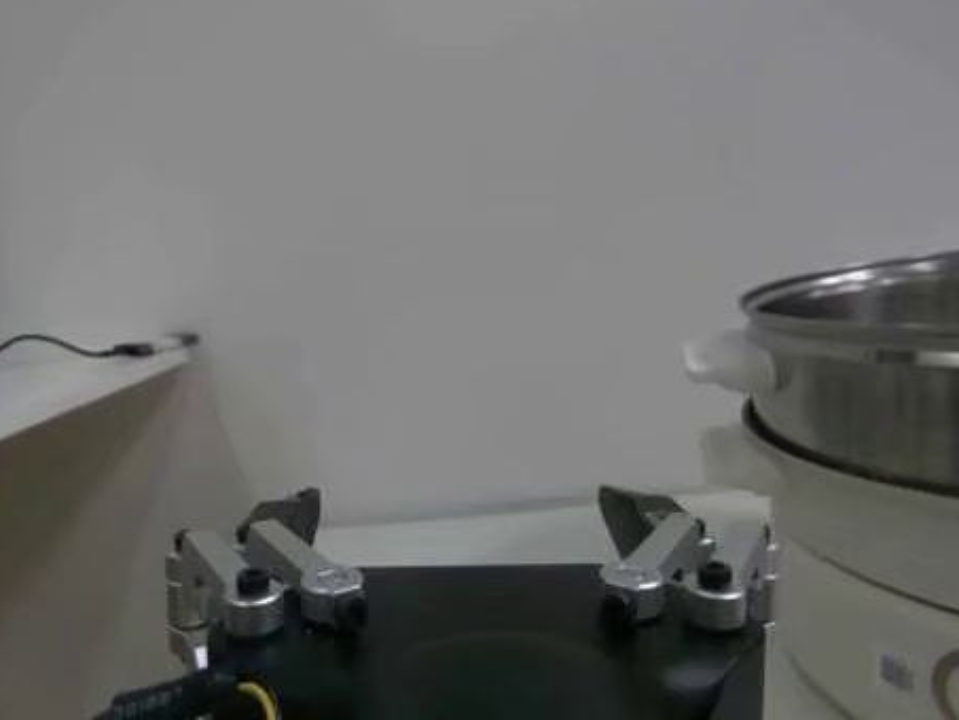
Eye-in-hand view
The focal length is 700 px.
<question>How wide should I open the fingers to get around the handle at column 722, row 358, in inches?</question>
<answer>approximately 2 in</answer>
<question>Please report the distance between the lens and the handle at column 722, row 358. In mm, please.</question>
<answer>approximately 397 mm</answer>
